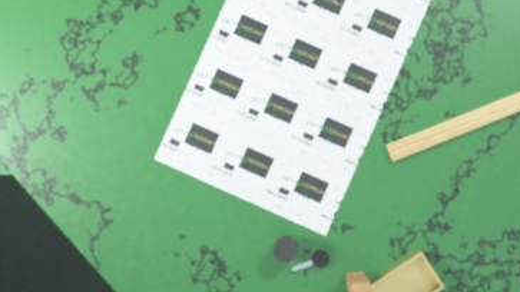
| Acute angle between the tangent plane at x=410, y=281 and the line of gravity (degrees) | 90 deg |
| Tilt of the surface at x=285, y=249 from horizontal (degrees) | 1 deg |
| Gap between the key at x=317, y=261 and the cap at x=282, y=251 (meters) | 0.009 m |
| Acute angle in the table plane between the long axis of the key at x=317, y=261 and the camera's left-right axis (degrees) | 10 deg |
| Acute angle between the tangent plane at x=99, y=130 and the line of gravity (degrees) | 90 deg |
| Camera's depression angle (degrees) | 85 deg |
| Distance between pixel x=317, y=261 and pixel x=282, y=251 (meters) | 0.045 m |
